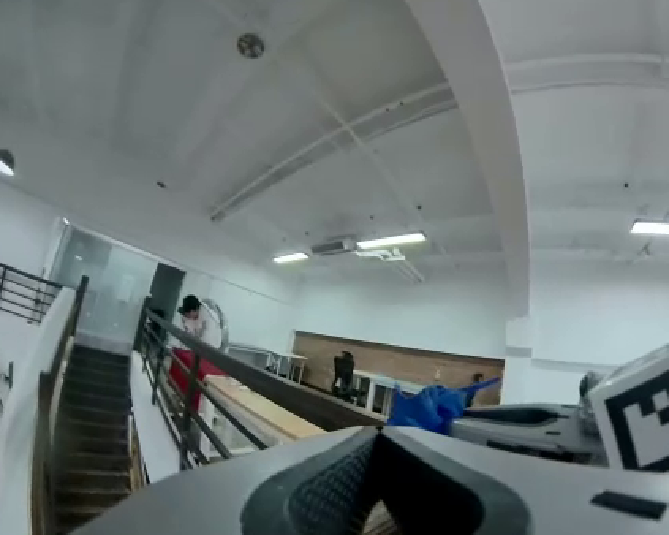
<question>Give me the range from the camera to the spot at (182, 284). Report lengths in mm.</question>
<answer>around 6748 millimetres</answer>
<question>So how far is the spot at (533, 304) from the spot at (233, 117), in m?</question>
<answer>around 5.161 metres</answer>
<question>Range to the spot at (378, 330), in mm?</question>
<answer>around 4864 millimetres</answer>
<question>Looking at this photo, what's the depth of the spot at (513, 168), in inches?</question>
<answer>around 40.4 inches</answer>
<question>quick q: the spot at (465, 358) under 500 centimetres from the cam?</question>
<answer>yep</answer>
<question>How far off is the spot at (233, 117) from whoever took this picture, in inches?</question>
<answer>around 117.1 inches</answer>
